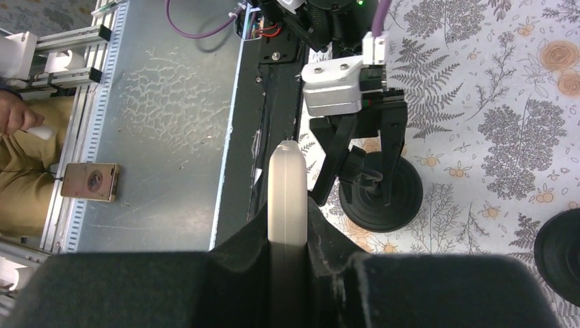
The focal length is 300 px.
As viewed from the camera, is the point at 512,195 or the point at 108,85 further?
the point at 108,85

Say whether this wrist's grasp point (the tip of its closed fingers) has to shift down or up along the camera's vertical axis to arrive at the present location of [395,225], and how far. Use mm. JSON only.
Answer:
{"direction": "down", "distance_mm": 59}

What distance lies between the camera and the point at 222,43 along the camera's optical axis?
0.567 metres

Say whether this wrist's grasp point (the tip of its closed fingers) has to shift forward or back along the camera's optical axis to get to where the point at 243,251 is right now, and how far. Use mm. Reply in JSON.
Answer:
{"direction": "back", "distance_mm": 69}

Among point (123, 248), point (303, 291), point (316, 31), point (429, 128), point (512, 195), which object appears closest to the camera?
point (303, 291)

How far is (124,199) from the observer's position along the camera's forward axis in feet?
1.937

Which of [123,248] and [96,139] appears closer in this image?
[123,248]

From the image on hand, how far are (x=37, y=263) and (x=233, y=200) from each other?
0.477 metres

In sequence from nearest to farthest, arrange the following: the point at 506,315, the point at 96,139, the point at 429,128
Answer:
the point at 506,315, the point at 429,128, the point at 96,139

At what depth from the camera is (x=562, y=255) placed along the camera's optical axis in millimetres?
319

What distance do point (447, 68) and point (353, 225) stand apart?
0.257 meters

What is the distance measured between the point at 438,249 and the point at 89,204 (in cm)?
67.0

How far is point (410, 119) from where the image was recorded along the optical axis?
418mm

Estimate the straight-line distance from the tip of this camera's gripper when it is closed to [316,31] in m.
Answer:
0.244

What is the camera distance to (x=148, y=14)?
663mm

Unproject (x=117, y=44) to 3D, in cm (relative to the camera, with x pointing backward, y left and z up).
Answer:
(-68.7, 41.2, 29.0)

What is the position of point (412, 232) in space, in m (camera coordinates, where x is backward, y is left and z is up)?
(-0.391, -0.159, -0.087)

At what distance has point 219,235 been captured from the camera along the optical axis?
0.494m

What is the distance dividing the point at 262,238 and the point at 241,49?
52.2 centimetres

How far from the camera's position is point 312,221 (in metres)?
0.106

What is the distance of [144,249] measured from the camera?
549 millimetres

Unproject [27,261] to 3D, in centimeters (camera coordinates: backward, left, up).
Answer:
(-62.9, 57.0, -20.2)

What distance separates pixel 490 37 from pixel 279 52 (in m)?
0.312

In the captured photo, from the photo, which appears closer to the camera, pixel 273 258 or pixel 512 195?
pixel 273 258

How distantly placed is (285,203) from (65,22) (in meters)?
2.296

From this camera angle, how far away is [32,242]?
0.712m

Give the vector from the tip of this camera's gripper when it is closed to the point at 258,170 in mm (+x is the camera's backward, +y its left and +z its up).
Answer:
(-340, 55, 13)
